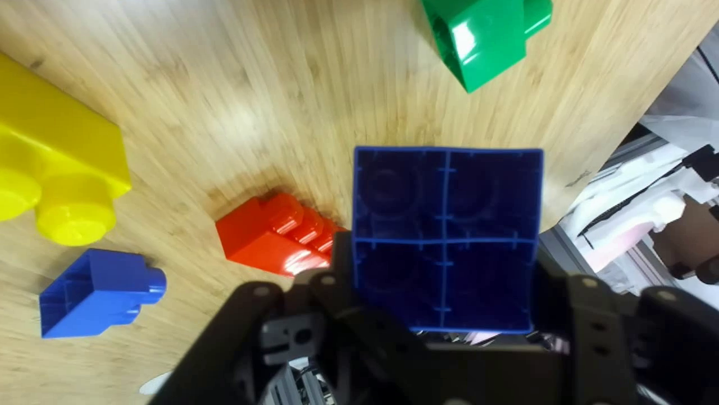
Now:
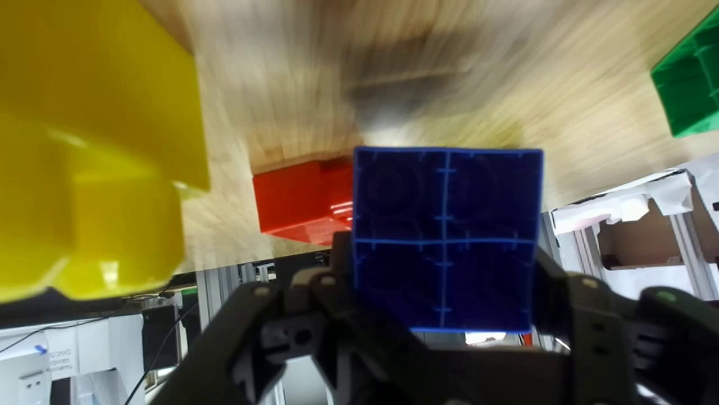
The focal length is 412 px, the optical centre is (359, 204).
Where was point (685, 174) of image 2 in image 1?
hidden
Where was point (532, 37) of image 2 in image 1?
[315, 60]
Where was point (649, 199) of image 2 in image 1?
[682, 194]
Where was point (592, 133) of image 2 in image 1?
[468, 122]
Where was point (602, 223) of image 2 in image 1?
[651, 233]
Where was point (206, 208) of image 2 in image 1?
[201, 270]
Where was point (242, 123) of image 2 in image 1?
[176, 171]
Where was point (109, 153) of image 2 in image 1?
[58, 157]
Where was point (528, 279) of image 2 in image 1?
on the gripper
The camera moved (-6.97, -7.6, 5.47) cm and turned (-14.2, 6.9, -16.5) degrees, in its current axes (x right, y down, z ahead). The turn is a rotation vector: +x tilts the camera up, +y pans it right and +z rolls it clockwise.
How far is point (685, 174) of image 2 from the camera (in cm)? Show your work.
Same point in image 1: hidden, so can't triangulate
Depth by eye ≈ 108.9 cm
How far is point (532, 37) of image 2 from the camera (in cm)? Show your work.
Same point in image 1: (315, 60)
Lens distortion: small
With the camera's turn undone = (315, 60) rotated by (14.2, -6.9, 16.5) degrees = (321, -86)
Shift in x = 321 − 532 = -211 px
Pixels from centre = 321 − 359 = -38 px
Depth = (focal length × move right − pixels from centre × move ahead) ÷ shift = (412 × (-6.97) − (-38) × 5.47) ÷ (-211) = (-2871.64 − (-207.86)) ÷ (-211) = -2663.78 ÷ (-211) = 12.6 cm
